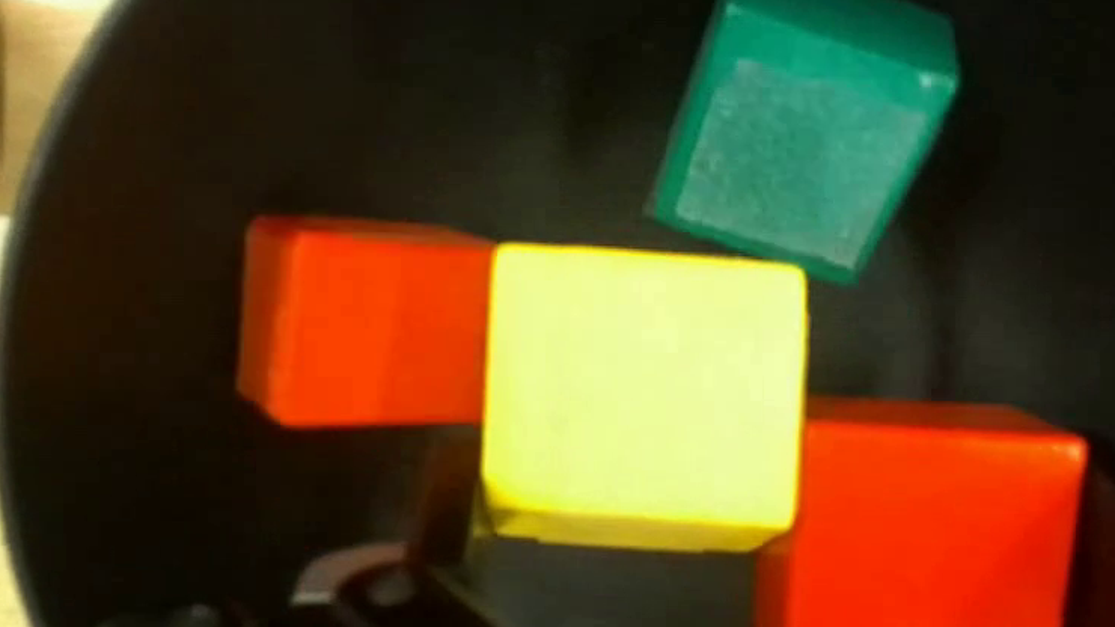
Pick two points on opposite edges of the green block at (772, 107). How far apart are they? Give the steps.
True span: about 3.3 cm
Edge pixels: (690, 78), (921, 161)
Span in pixels = sqrt((921 - 690)^2 + (161 - 78)^2) = 245 px
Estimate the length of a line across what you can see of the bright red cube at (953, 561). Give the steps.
True span: about 3.8 cm
Edge pixels: (786, 538), (1070, 578)
Span in pixels = sqrt((1070 - 786)^2 + (578 - 538)^2) = 287 px
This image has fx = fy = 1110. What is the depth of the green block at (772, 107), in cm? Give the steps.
Distance from the camera = focal length * true span / span in pixels = 1110 * 3.3 / 245 = 15.0 cm
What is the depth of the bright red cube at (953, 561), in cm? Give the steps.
Distance from the camera = focal length * true span / span in pixels = 1110 * 3.8 / 287 = 14.7 cm
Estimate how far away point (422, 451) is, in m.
0.195
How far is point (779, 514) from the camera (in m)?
0.141
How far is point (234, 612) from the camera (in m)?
0.109
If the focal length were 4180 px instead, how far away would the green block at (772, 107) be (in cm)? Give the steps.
Distance from the camera = focal length * true span / span in pixels = 4180 * 3.3 / 245 = 56.3 cm
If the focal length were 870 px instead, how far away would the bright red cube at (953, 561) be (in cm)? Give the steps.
Distance from the camera = focal length * true span / span in pixels = 870 * 3.8 / 287 = 11.5 cm
